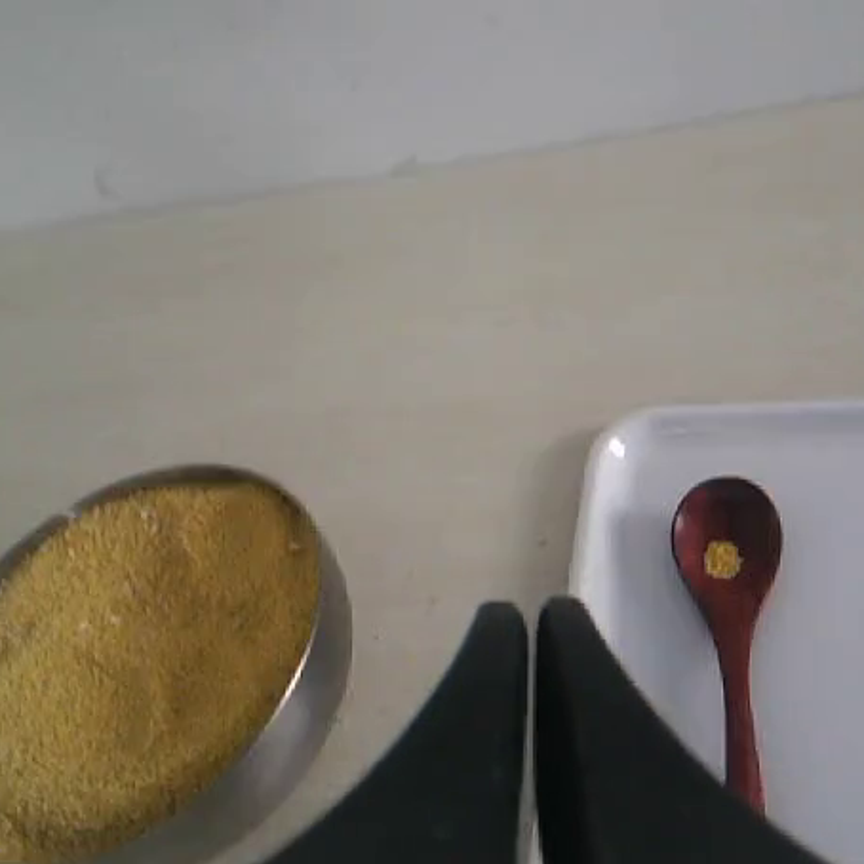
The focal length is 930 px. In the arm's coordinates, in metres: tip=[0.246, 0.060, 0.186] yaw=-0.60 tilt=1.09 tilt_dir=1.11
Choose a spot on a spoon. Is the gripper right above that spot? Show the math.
Spoon: at (726, 537)
Where the gripper would land: below the picture
Error right in the picture ≈ 0.026 m
Error up in the picture ≈ 0.148 m
Picture right, in the arm's axes = (cos(yaw), sin(yaw)) = (cos(-0.60), sin(-0.60)) = (0.825, -0.565)
Picture up, in the arm's axes = (-sin(yaw), cos(yaw)) = (0.565, 0.825)
Move = error right × picture right + error up × picture up = 0.026 × (0.825, -0.565) + 0.148 × (0.565, 0.825) = (0.105, 0.107) m
Target = tip + move = (0.246, 0.060) + (0.105, 0.107) = (0.351, 0.167) m
Distance to move = √(0.105² + 0.107²) = 0.150 m
Lined up (within 0.02 m)? 0.150 ≥ 0.02, so no
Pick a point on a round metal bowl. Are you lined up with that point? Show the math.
Round metal bowl: at (274, 762)
Where the gripper would land: below the picture
Error right in the picture ≈ -0.116 m
Error up in the picture ≈ 0.053 m
Picture right, in the arm's axes = (cos(yaw), sin(yaw)) = (cos(-0.60), sin(-0.60)) = (0.825, -0.565)
Picture up, in the arm's axes = (-sin(yaw), cos(yaw)) = (0.565, 0.825)
Move = error right × picture right + error up × picture up = -0.116 × (0.825, -0.565) + 0.053 × (0.565, 0.825) = (-0.066, 0.109) m
Target = tip + move = (0.246, 0.060) + (-0.066, 0.109) = (0.180, 0.169) m
Distance to move = √((-0.066)² + 0.109²) = 0.127 m
Lined up (within 0.02 m)? 0.127 ≥ 0.02, so no
